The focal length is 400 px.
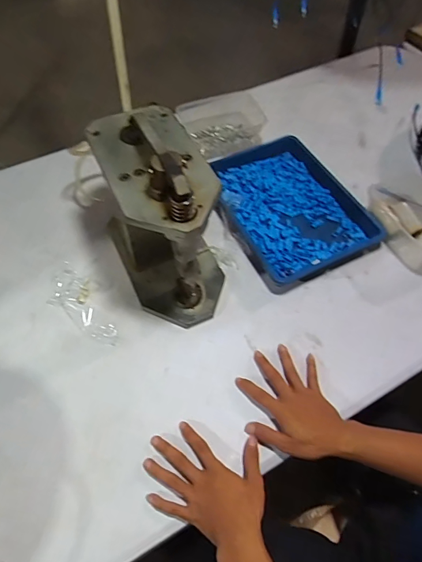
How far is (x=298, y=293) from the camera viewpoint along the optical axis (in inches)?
27.30

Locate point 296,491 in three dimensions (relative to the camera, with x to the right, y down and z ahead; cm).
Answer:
(22.1, 54.8, 103.5)

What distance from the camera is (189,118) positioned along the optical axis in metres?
0.934

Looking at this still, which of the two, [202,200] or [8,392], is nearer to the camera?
[202,200]

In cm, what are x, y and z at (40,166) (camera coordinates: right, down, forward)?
(-34.7, -23.4, 81.3)

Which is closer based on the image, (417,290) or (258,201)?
(417,290)

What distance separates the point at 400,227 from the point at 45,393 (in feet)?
2.198

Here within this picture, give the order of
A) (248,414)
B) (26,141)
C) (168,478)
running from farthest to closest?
(26,141), (248,414), (168,478)

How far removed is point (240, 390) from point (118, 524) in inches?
9.25

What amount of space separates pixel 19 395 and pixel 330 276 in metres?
0.537

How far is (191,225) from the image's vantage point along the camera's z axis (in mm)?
487

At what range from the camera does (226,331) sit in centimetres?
64.9

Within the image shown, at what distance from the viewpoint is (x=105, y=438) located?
558 millimetres

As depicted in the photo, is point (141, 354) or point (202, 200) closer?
point (202, 200)

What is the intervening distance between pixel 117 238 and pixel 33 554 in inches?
18.58

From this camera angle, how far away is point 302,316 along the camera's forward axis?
26.36 inches

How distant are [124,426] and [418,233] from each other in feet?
1.991

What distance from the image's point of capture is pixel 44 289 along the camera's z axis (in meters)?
0.689

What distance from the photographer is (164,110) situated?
0.606m

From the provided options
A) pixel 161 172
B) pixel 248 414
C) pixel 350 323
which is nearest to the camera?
pixel 161 172

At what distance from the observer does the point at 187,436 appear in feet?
1.815

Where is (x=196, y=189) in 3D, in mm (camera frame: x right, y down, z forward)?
(-19, -117, 507)

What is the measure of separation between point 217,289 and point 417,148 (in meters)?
0.577
